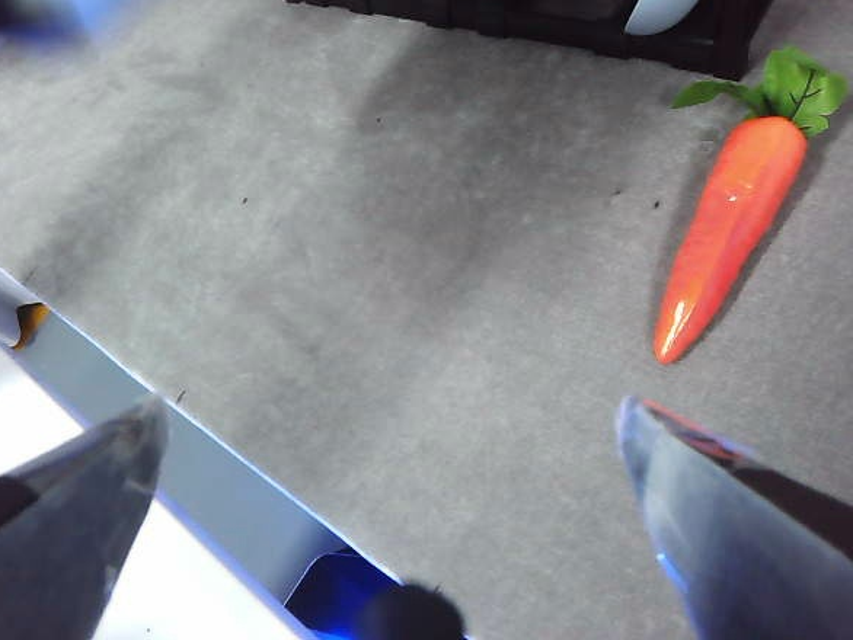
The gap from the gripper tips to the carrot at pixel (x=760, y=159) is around 28.6 cm.
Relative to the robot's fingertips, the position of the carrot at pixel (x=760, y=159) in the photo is higher.
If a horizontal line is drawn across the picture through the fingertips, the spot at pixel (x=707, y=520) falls below it.
